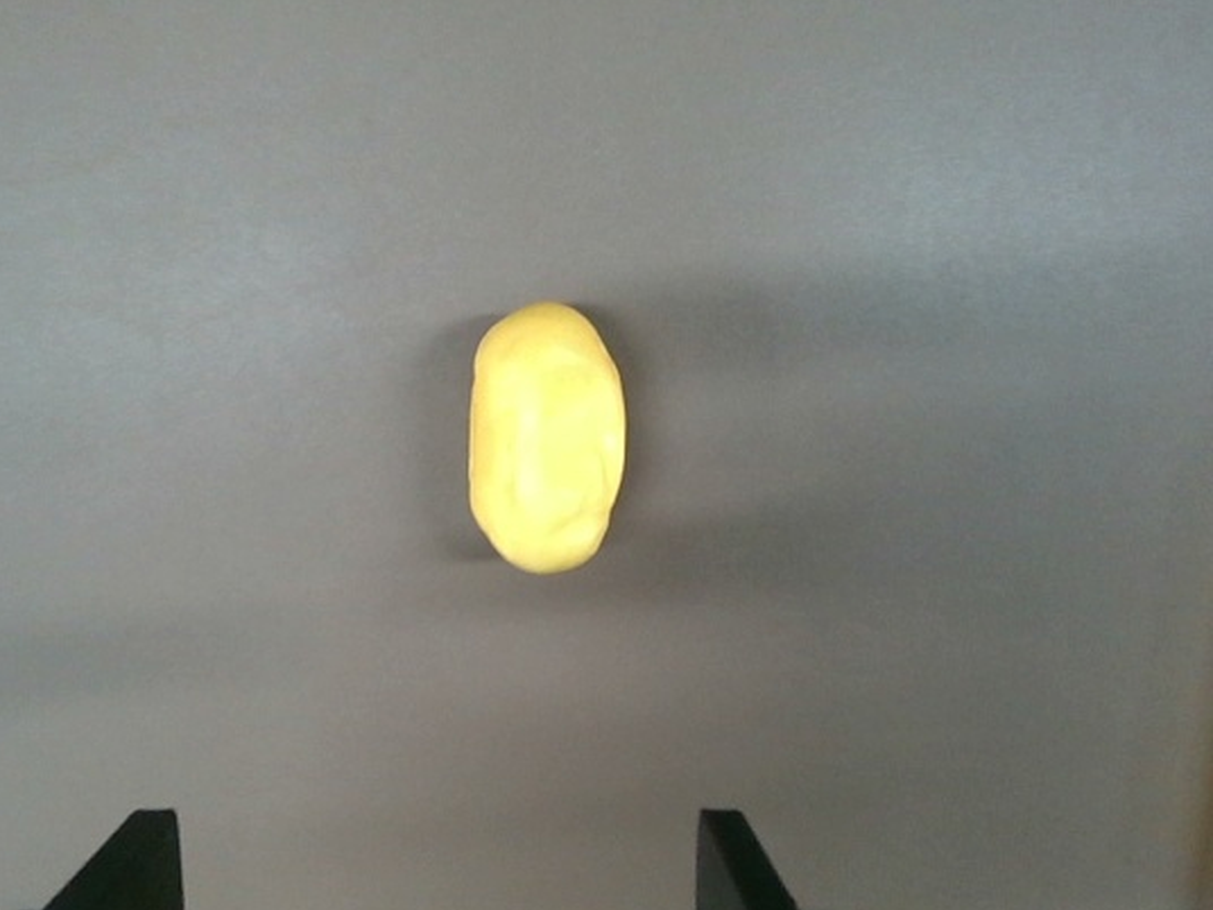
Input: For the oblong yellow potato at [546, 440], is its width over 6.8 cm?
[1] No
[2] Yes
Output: [1]
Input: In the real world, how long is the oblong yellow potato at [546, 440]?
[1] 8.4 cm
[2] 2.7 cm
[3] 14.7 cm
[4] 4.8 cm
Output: [1]
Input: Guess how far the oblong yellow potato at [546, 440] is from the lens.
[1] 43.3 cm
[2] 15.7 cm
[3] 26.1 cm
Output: [3]
